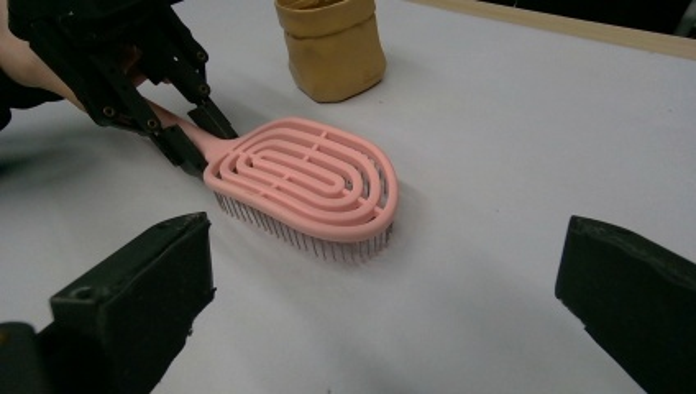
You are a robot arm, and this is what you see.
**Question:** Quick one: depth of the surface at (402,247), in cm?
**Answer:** 19.9cm.

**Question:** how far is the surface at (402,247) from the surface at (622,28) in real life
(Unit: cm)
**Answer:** 38.5cm.

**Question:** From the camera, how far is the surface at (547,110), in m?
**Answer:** 0.268m.

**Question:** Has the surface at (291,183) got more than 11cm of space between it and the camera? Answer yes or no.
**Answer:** Yes.

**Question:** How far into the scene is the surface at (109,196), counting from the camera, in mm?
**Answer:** 262mm.

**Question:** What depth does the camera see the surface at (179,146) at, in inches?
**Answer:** 8.8in.

